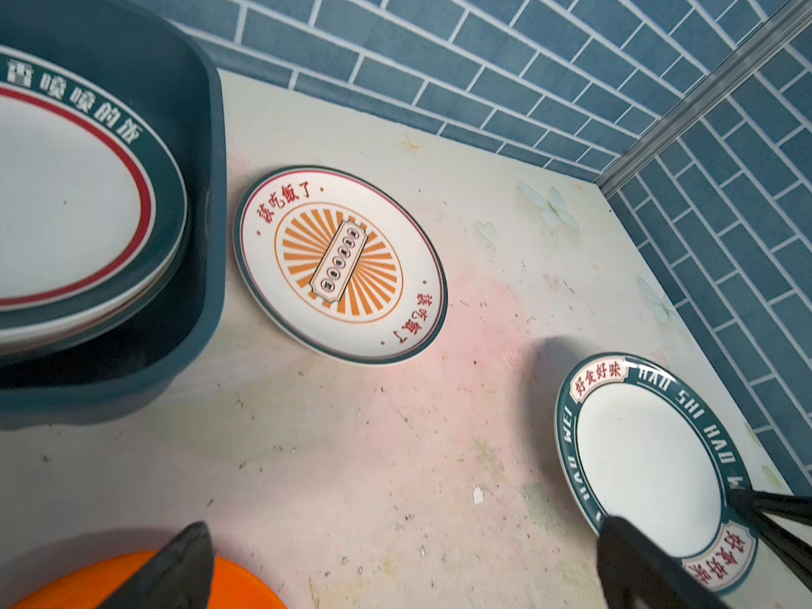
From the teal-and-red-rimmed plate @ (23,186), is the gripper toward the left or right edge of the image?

right

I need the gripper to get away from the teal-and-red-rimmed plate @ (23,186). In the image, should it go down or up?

down

